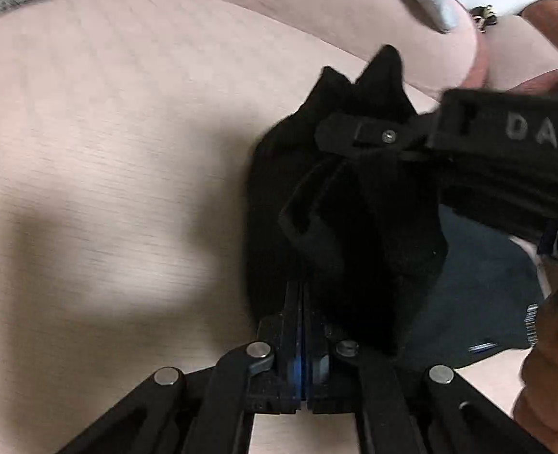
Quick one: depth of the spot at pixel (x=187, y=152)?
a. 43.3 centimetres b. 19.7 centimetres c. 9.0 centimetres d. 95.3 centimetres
b.
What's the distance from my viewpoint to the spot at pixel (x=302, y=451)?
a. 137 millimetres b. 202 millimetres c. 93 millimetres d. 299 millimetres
a.
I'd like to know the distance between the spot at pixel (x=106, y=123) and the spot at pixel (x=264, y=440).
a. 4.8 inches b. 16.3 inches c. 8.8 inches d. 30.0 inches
c.
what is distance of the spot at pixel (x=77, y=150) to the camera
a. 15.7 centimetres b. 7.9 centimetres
a.
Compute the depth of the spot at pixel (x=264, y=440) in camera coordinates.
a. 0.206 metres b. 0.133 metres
b.
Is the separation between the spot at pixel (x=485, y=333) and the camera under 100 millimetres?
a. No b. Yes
a.
